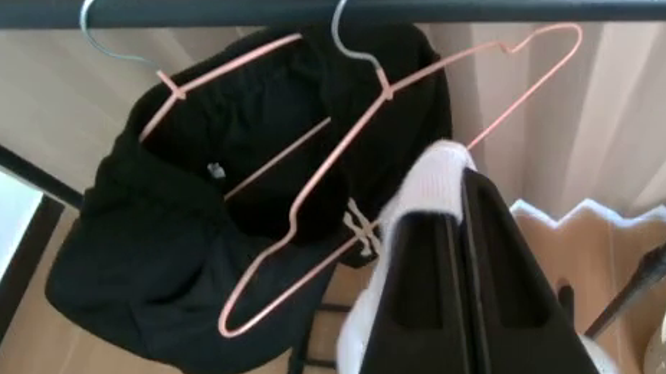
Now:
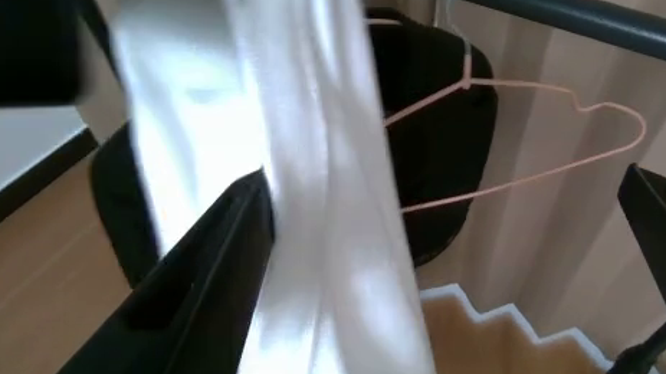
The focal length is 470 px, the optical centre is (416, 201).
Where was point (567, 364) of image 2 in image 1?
[589, 233]
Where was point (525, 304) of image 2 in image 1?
[531, 195]
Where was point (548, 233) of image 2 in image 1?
[530, 126]
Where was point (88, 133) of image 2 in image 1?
[48, 198]
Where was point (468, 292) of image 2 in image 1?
hidden
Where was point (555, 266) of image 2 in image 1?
[548, 154]
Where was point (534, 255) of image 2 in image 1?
[524, 150]
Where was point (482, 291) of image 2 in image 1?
hidden
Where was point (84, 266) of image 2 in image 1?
hidden
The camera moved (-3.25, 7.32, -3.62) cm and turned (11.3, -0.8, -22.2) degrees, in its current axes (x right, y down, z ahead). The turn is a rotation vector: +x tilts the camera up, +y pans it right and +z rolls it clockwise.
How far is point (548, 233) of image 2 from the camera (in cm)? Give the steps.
In image 1: (530, 126)
Lens distortion: small
With the camera's turn undone = (530, 126) rotated by (-11.3, 0.8, 22.2) degrees = (539, 267)
Parallax in y = 267 - 233 = 34 px
Pixels from centre = 267 - 201 = 66 px
Depth = (focal length * move down - pixels from centre * move ahead) / parallax = (470 * 7.32 - 66 * (-3.62)) / 34 = (3440.4 - (-238.92)) / 34 = 3679.32 / 34 = 108.2 cm
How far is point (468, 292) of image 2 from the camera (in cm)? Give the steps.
In image 1: hidden, so can't triangulate
Estimated depth: about 138.0 cm
